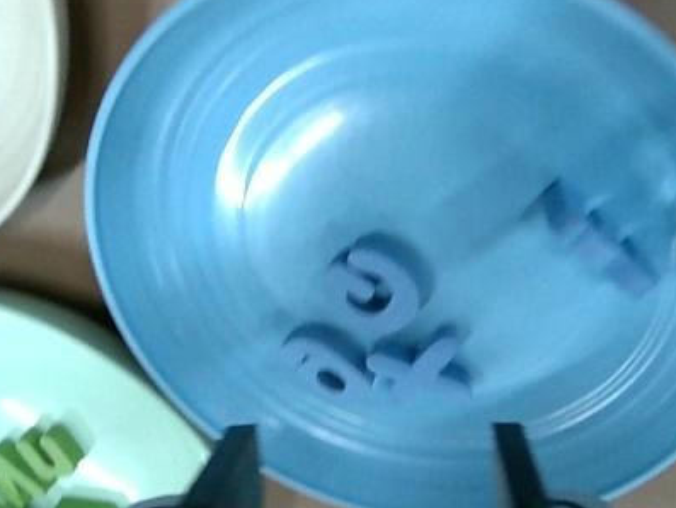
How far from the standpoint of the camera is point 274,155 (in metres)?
0.21

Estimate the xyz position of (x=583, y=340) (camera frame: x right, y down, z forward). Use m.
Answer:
(0.080, 0.028, 0.209)

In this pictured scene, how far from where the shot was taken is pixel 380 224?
20.8cm

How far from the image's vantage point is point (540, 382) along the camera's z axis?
22.2 cm

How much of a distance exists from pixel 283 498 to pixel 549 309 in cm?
16.0

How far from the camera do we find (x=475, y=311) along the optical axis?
0.706ft

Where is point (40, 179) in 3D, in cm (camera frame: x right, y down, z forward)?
(-10.3, -2.6, 24.3)

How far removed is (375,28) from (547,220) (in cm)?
7.4

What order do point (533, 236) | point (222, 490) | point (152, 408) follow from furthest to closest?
1. point (152, 408)
2. point (533, 236)
3. point (222, 490)

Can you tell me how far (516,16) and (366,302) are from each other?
10.7cm

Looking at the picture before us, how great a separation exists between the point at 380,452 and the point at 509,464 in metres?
0.12

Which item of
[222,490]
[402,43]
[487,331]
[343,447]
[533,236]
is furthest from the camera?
[343,447]

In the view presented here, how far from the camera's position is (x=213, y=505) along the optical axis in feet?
0.43

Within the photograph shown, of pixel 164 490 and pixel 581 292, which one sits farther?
pixel 164 490

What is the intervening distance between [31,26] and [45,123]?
1.24 inches

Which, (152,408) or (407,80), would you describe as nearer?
(407,80)

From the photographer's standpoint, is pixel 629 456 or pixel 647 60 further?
pixel 629 456

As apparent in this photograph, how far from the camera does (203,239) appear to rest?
0.743ft

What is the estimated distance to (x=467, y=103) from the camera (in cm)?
17.9

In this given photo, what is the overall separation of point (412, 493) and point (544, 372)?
0.07m

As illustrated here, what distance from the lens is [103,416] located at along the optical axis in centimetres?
30.3

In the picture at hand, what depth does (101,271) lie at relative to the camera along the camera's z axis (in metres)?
0.22

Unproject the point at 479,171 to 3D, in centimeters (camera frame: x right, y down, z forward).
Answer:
(4.2, -2.4, 18.9)
